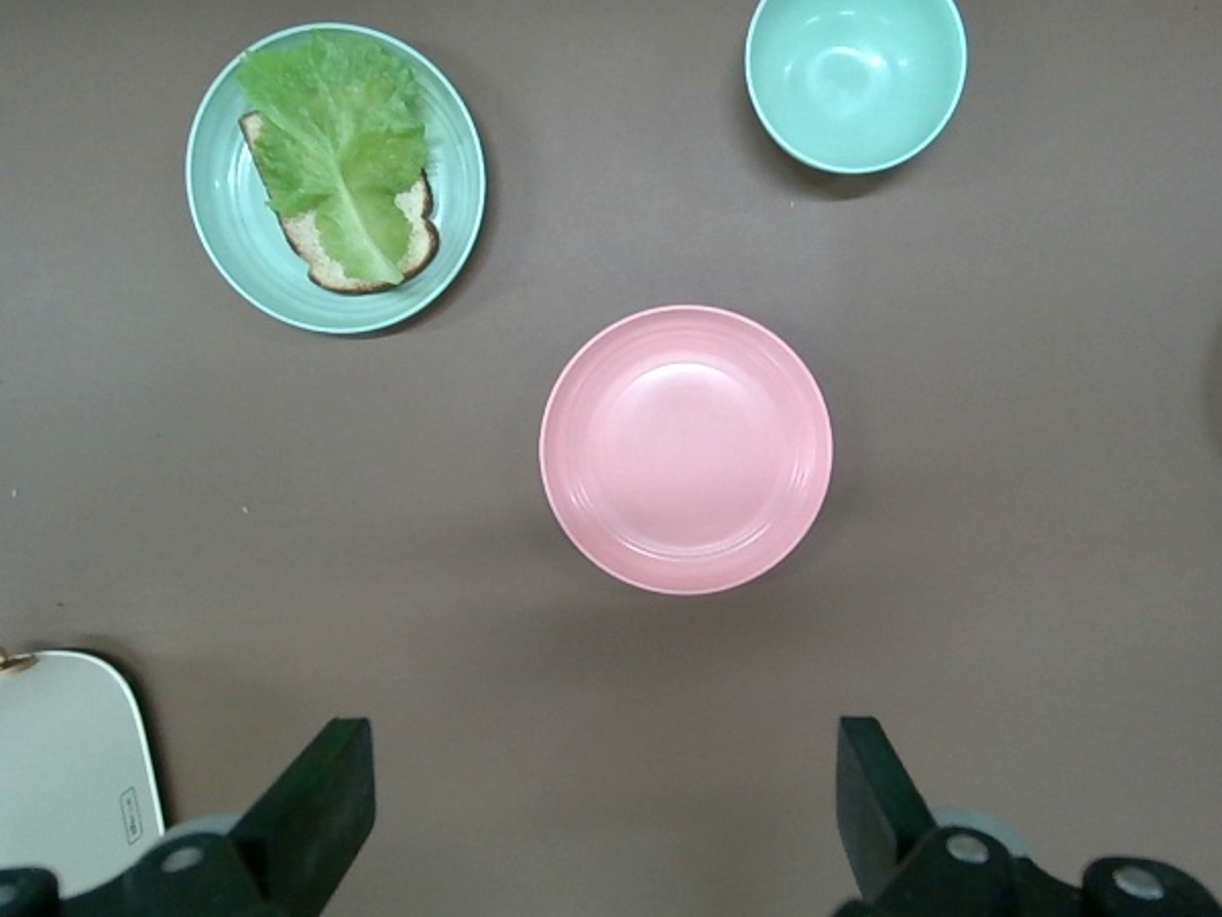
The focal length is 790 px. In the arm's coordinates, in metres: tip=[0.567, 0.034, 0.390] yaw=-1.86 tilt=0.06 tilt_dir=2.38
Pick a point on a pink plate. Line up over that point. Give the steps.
Pink plate: at (684, 450)
Where the gripper would land: (658, 447)
Error right in the picture ≈ 0.018 m
Error up in the picture ≈ -0.003 m
Picture right, in the arm's axes = (cos(yaw), sin(yaw)) = (cos(-1.86), sin(-1.86)) = (-0.285, -0.958)
Picture up, in the arm's axes = (-sin(yaw), cos(yaw)) = (0.958, -0.285)
Move = error right × picture right + error up × picture up = 0.018 × (-0.285, -0.958) + (-0.003) × (0.958, -0.285) = (-0.008, -0.016) m
Goal = tip + move = (0.567, 0.034) + (-0.008, -0.016) = (0.559, 0.018) m
Length of the move = √((-0.008)² + (-0.016)²) = 0.018 m
Lined up before moving (within 0.02 m)? 0.018 < 0.02, so yes
